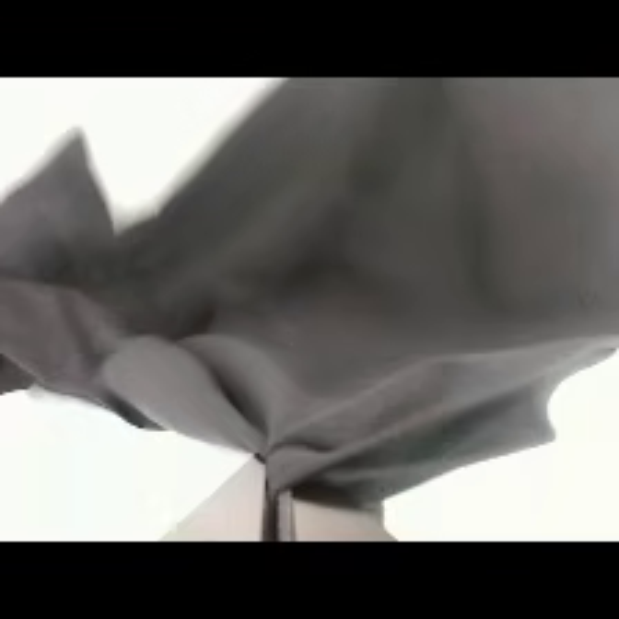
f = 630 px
By how much does the camera's distance to the surface at <70, 515> exceed its distance to the surface at <606, 402>? Answer in a sentence.
The gap is 8.6 inches.
By how much does the camera's distance to the surface at <92, 484> exceed its distance to the surface at <487, 520>? Answer in a sentence.
The gap is 6.6 inches.
does the camera sit more than 10 inches from the surface at <509, 507>
Answer yes or no.
Yes
Tell me the distance between the surface at <570, 507> and the surface at <509, 507>. Answer in a sentence.
It comes to 1.3 inches.
At what distance from the camera does the surface at <570, 507> appear? Tell me briefly.
About 14.2 inches from the camera.
For this image, determine the depth of the surface at <612, 440>. Answer in a sentence.
I'd say 13.7 inches.
